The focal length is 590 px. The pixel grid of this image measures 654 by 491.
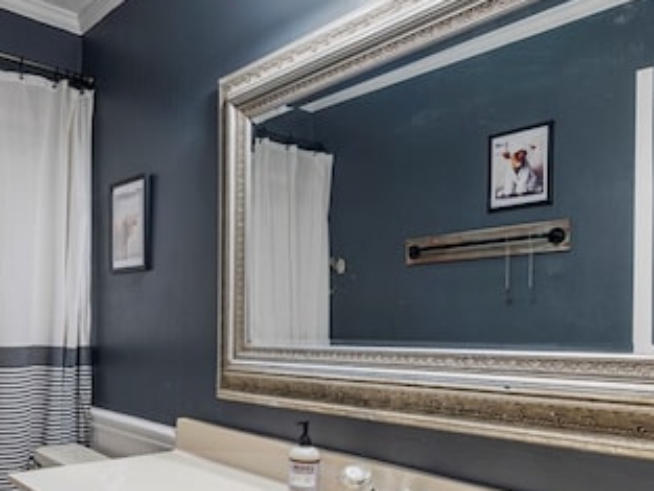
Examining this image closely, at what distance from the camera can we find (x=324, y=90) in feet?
5.16

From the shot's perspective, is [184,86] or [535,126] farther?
[184,86]

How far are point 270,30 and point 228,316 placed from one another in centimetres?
80

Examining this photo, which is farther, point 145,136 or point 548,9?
point 145,136

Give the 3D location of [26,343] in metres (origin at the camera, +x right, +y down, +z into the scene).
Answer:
(-1.15, 0.37, 2.06)

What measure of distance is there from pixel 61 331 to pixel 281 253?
1.08 metres

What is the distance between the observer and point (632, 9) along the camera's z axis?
1150 millimetres

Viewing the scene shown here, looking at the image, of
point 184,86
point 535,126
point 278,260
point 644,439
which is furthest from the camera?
point 184,86

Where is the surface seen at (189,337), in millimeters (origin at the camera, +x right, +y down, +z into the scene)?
(-449, 296, 1848)

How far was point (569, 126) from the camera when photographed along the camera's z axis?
3.92 feet

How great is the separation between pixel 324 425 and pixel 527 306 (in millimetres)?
547

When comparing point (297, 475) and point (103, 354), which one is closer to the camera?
point (297, 475)

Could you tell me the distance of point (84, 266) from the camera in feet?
7.39

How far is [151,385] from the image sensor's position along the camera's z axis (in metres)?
1.97

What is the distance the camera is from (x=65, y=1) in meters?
2.33

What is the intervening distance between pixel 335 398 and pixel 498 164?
0.61 metres

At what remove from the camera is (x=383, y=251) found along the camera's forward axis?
1.43 m

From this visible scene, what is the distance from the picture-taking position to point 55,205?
222 cm

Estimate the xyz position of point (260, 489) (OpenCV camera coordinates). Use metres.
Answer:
(-0.16, 0.58, 1.35)

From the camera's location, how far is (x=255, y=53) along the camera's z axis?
174cm

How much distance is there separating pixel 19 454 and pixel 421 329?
1.60 meters

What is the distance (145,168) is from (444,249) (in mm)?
1219

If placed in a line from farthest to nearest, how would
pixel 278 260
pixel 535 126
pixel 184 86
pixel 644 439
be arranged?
pixel 184 86
pixel 278 260
pixel 535 126
pixel 644 439
